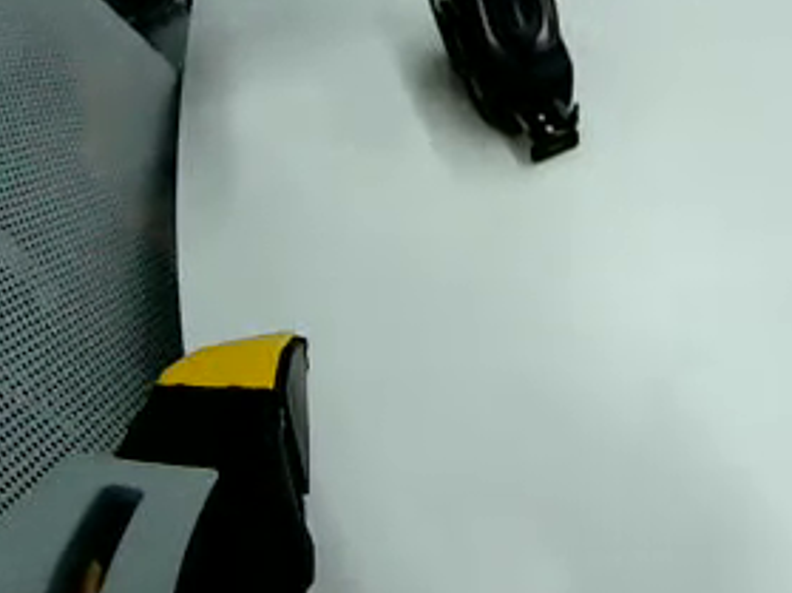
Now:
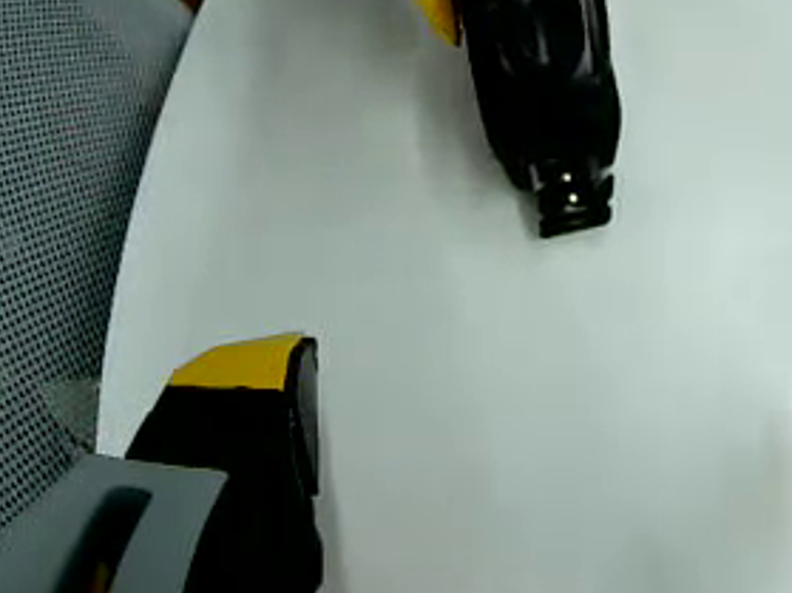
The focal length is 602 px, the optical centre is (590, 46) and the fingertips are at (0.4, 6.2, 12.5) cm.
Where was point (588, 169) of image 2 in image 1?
[557, 108]
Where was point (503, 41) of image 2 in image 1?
[489, 18]
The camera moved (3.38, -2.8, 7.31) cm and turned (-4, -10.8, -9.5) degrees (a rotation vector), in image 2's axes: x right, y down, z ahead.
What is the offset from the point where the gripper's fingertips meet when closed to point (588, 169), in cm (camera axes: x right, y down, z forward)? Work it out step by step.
Match in image 1: (557, 108)
Lens distortion: small
Without the rotation = (557, 108) rotated by (4, 10.8, 9.5) degrees = (664, 69)
Parallax in y = 69 - 169 = -100 px
Pixels from centre = 69 - 46 = 23 px
Depth = (focal length · move down - pixels from centre · move ahead) / parallax = (602 · (-2.8) - 23 · 7.31) / (-100) = (-1685.6 - 168.13) / (-100) = -1853.73 / (-100) = 18.5 cm
Right of the camera = (x - centre x) · depth / focal length = (588 - 590) · 18.5 / 602 = -0.1 cm
Down from the camera = (y - centre y) · depth / focal length = (169 - 46) · 18.5 / 602 = 3.8 cm
From the fingertips = (right, down, depth) - fingertips = (-0.1, 3.8, 18.5) - (0.4, 6.2, 12.5) = (-0.5, -2.4, 6.0) cm
Would closing now pinch that exact spot? no
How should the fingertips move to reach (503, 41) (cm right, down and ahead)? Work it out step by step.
Match in image 1: (489, 18)
Lens distortion: small
Without the rotation = (489, 18) rotated by (4, 10.8, 9.5) degrees = (612, -30)
Parallax in x = 612 - 503 = 109 px
Pixels from centre = 612 - 590 = 22 px
Depth = (focal length · move right - pixels from centre · move ahead) / parallax = (602 · 3.38 - 22 · 7.31) / 109 = (2034.76 - 160.82) / 109 = 1873.94 / 109 = 17.2 cm
Right of the camera = (x - centre x) · depth / focal length = (503 - 590) · 17.2 / 602 = -2.5 cm
Down from the camera = (y - centre y) · depth / focal length = (41 - 46) · 17.2 / 602 = -0.1 cm
From the fingertips = (right, down, depth) - fingertips = (-2.5, -0.1, 17.2) - (0.4, 6.2, 12.5) = (-2.9, -6.3, 4.7) cm
Would closing now pinch that exact spot? no
